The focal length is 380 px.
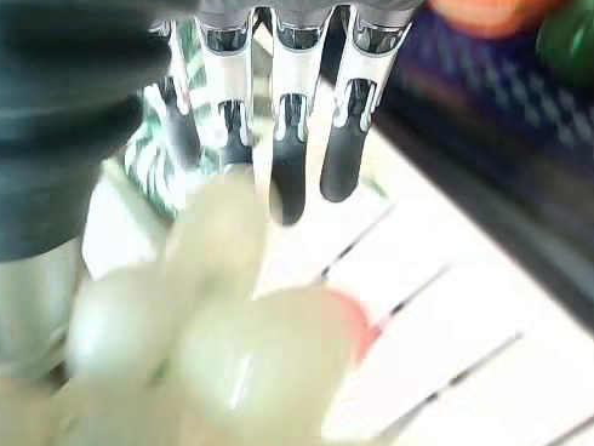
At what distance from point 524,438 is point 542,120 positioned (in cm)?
26.5

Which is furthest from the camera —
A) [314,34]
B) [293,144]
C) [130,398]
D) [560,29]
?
[560,29]

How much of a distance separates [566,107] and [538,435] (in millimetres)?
270

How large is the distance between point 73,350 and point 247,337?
0.114 ft

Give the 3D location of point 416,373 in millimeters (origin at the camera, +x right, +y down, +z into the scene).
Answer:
(112, 143, 377)

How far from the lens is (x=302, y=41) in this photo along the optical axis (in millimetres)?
120

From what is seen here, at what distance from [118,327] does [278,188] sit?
0.325ft

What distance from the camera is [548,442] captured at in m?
0.330

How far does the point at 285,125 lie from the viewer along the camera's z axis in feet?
0.471

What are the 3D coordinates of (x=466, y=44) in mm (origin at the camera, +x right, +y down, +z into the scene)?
(156, -167, 373)

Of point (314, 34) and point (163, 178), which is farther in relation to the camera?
point (163, 178)

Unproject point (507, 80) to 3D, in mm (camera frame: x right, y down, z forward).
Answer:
(184, -126, 357)

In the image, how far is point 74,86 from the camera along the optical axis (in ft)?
0.151

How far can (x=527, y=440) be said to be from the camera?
1.101 feet

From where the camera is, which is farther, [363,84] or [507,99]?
[507,99]

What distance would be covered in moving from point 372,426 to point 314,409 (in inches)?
13.68

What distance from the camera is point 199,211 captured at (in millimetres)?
88

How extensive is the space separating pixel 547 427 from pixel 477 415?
51 millimetres

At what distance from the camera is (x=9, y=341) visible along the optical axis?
6.3 centimetres

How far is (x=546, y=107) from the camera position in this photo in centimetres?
34.1

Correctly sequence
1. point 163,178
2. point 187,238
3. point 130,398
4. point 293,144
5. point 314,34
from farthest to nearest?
point 163,178, point 293,144, point 314,34, point 187,238, point 130,398

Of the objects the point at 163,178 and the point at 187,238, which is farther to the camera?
the point at 163,178

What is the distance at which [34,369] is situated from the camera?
0.066 metres
